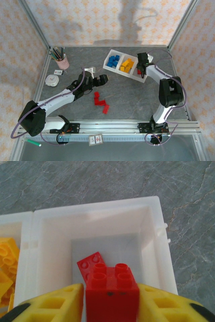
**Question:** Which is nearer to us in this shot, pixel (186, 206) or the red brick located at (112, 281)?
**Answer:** The red brick located at (112, 281)

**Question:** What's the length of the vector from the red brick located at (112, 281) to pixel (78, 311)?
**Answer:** 3 cm

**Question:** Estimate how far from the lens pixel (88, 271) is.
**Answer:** 16 cm

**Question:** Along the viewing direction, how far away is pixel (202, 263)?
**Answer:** 17 cm

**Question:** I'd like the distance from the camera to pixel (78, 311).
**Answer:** 8 cm

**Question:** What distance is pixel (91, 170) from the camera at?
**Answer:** 23 cm

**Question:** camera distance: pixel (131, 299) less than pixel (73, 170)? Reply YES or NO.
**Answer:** YES

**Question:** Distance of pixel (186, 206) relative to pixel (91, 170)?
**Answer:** 17 cm

